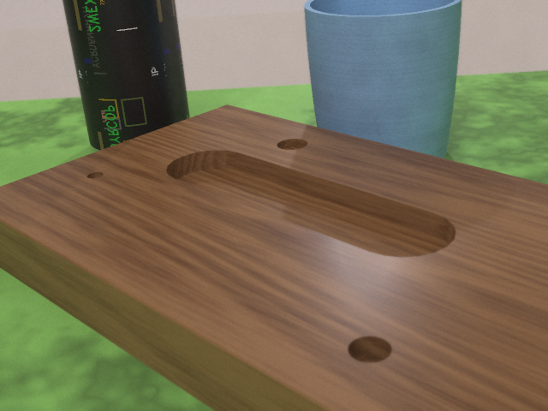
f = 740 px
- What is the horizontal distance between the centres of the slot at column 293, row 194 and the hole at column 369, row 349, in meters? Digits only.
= 0.094
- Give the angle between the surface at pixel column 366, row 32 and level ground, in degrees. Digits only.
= 89
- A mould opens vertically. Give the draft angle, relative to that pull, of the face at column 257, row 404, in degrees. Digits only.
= 0
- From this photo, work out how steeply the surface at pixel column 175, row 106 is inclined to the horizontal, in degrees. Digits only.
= 90
